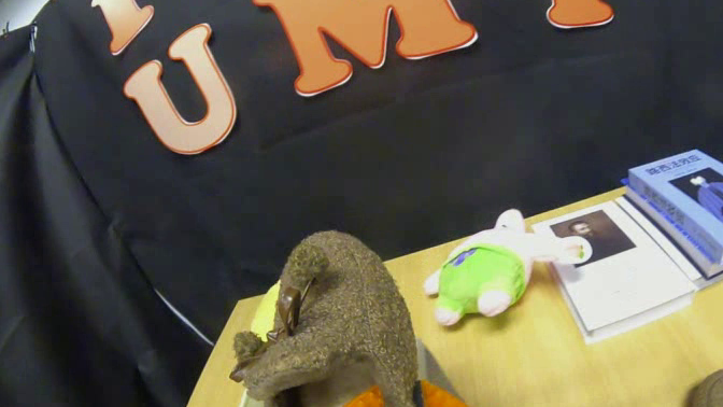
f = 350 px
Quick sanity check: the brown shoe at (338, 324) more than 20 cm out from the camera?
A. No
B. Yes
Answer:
A. No
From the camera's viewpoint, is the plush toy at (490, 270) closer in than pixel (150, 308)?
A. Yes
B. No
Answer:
A. Yes
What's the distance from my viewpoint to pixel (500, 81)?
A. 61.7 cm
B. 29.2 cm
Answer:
A. 61.7 cm
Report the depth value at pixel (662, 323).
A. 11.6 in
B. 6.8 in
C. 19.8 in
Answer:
A. 11.6 in
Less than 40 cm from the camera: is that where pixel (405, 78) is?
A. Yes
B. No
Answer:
B. No
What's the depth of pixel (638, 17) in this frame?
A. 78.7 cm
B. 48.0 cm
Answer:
B. 48.0 cm
